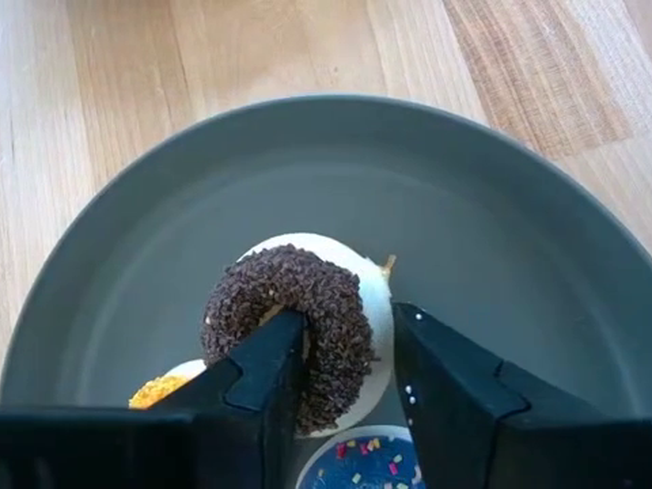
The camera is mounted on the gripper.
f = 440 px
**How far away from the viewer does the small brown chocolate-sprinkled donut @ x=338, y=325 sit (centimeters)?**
About 10.5 cm from the camera.

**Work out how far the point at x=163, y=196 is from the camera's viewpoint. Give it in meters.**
Around 0.149 m.

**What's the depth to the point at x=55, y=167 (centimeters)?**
It's roughly 18.5 cm from the lens.

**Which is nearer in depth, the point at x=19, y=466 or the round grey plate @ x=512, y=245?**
The closer one is the point at x=19, y=466.

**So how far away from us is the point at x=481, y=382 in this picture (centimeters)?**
I'd estimate 6.9 cm.

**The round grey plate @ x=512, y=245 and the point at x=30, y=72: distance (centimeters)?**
Around 22.3 cm, point to point.

